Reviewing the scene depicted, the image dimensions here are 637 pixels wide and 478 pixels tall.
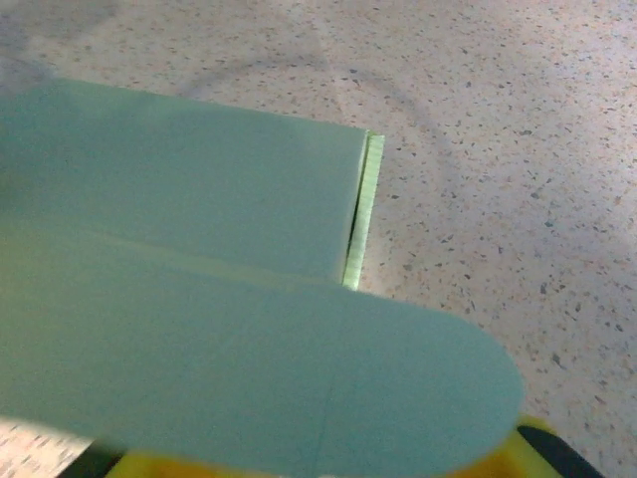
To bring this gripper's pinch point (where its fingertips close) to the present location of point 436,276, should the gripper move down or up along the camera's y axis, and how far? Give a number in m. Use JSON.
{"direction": "up", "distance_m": 0.019}

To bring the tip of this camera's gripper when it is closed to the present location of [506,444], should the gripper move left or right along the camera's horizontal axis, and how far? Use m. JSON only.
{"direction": "right", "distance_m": 0.027}

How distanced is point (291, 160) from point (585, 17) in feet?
0.905

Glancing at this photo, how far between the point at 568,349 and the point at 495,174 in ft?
0.306

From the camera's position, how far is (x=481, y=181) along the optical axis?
20.5 cm

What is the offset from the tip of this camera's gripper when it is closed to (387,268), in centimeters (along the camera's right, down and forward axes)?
(3.0, -2.3, 8.7)

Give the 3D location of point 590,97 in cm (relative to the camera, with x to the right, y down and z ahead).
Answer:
(16.7, -9.0, 23.8)

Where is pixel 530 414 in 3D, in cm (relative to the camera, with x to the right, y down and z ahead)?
(8.3, 6.8, 15.2)

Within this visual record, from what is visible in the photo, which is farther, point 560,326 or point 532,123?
point 532,123

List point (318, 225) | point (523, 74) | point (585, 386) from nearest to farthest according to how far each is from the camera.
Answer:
point (318, 225)
point (585, 386)
point (523, 74)

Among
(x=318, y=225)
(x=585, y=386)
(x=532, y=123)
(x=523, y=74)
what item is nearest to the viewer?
(x=318, y=225)

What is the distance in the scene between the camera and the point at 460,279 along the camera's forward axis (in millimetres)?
179

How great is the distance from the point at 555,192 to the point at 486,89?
0.080 m

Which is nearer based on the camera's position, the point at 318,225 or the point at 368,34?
the point at 318,225

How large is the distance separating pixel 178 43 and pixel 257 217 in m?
0.191

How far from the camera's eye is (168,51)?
248mm

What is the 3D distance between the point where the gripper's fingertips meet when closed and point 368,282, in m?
0.088

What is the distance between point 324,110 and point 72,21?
187 millimetres

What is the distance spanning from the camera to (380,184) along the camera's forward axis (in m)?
0.203

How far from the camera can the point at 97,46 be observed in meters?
0.248

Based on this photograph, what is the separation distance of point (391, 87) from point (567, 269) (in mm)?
141

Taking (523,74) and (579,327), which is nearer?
(579,327)

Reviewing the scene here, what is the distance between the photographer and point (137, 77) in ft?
0.773

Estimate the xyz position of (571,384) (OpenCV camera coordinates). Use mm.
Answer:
(103, 58, 158)

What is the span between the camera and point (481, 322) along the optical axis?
0.170 metres

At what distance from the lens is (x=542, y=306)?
0.569ft

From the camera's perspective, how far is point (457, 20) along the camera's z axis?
0.271m
